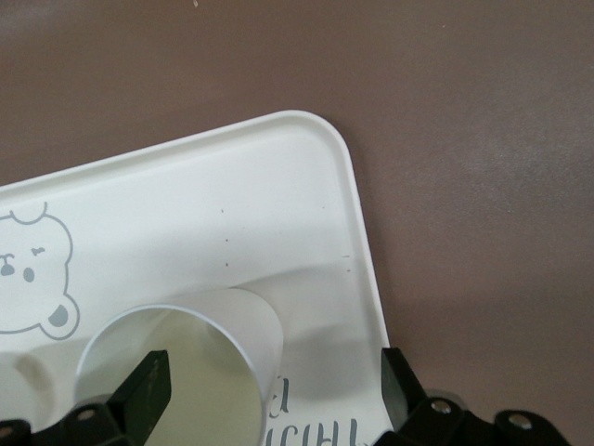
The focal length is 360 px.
Query: Judging from the image, how far is the tray at (x=185, y=205) from the surface at (x=547, y=196)? (Unit: m) Format: JSON
Result: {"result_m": 0.203}
Query: Does the tray at (x=185, y=205) fall at a range of less than 0.3 m from the camera? Format: JSON
Result: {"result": true}
Query: closest to cam between the surface at (x=561, y=418) and the surface at (x=459, y=413)? Format: JSON
Result: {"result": "surface at (x=459, y=413)"}
